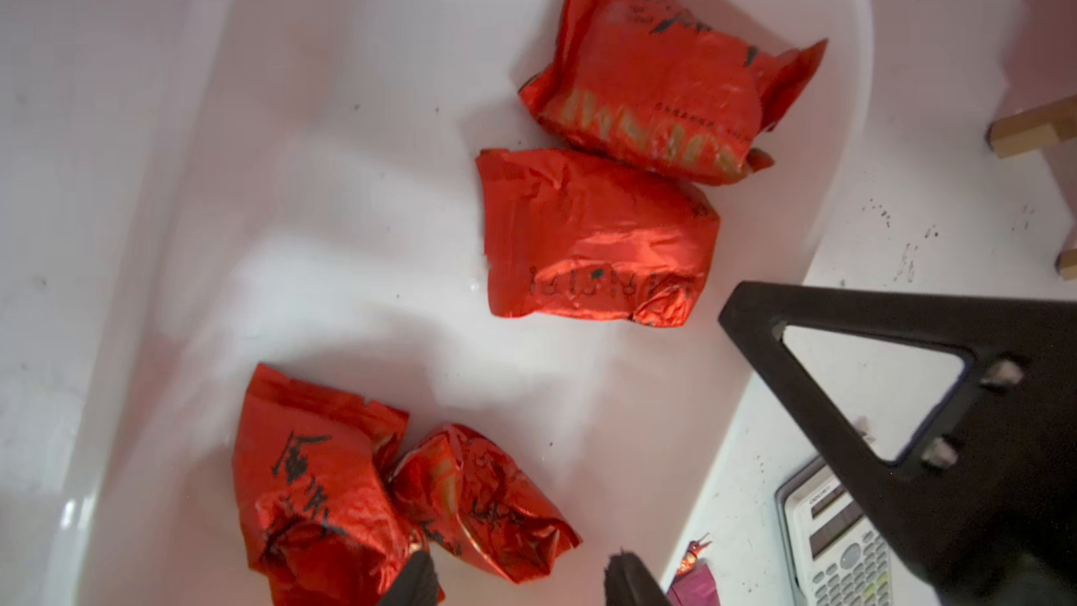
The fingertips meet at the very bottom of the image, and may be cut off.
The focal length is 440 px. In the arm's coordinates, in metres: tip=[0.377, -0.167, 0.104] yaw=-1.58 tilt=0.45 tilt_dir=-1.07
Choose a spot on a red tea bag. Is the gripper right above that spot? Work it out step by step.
Red tea bag: pixel (459, 486)
Where the gripper would land: (446, 438)
Error right in the image ≈ 0.001 m
Error up in the image ≈ -0.011 m
Image right, in the arm's axes = (cos(yaw), sin(yaw)) = (cos(-1.58), sin(-1.58)) = (-0.009, -1.000)
Image up, in the arm's axes = (-sin(yaw), cos(yaw)) = (1.000, -0.009)
Move = error right × image right + error up × image up = 0.001 × (-0.009, -1.000) + (-0.011) × (1.000, -0.009) = (-0.011, -0.001) m
Target = tip + move = (0.377, -0.167) + (-0.011, -0.001) = (0.366, -0.168) m
Length of the move = √((-0.011)² + (-0.001)²) = 0.011 m
Lined up (within 0.02 m)? 0.011 < 0.02, so yes
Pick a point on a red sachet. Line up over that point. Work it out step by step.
Red sachet: pixel (599, 233)
Where the gripper would land: (446, 438)
Error right in the image ≈ 0.050 m
Error up in the image ≈ 0.064 m
Image right, in the arm's axes = (cos(yaw), sin(yaw)) = (cos(-1.58), sin(-1.58)) = (-0.009, -1.000)
Image up, in the arm's axes = (-sin(yaw), cos(yaw)) = (1.000, -0.009)
Move = error right × image right + error up × image up = 0.050 × (-0.009, -1.000) + 0.064 × (1.000, -0.009) = (0.064, -0.051) m
Target = tip + move = (0.377, -0.167) + (0.064, -0.051) = (0.441, -0.218) m
Length of the move = √(0.064² + (-0.051)²) = 0.082 m
Lined up already (within 0.02 m)? 0.082 ≥ 0.02, so no
